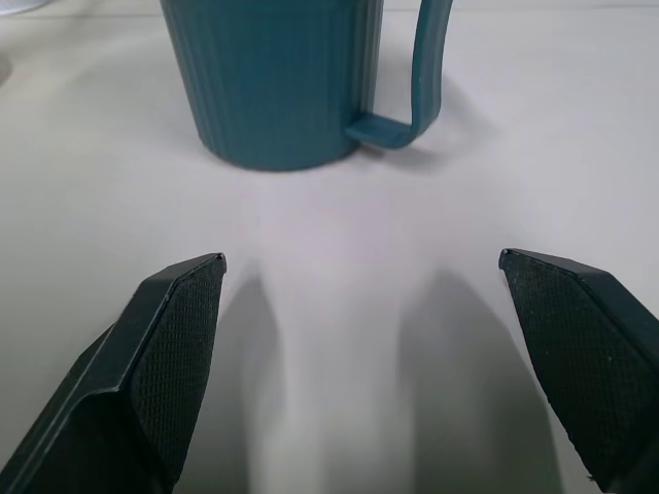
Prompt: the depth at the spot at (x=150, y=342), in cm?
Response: 6.2 cm

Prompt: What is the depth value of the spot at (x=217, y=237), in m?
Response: 0.136 m

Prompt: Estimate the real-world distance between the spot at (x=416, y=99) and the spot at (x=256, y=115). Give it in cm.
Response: 5.4 cm

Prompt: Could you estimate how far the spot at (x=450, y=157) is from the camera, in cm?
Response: 16.4 cm

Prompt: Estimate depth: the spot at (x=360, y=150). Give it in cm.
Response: 17.1 cm

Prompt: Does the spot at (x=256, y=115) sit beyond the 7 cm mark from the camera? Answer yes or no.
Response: Yes

